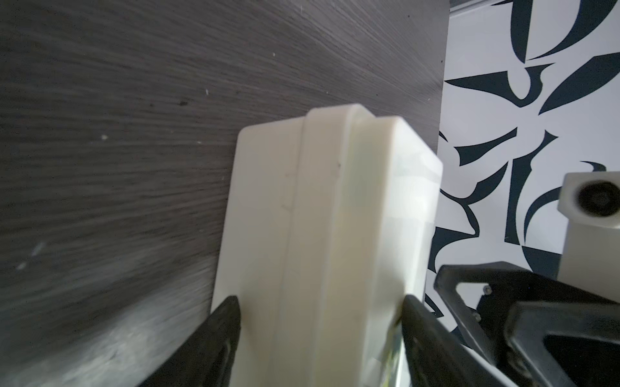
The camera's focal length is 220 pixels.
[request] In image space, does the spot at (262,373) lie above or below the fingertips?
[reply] below
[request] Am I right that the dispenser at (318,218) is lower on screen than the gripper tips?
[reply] no
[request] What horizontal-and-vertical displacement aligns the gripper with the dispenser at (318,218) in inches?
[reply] 0.0 to the right / 1.8 up
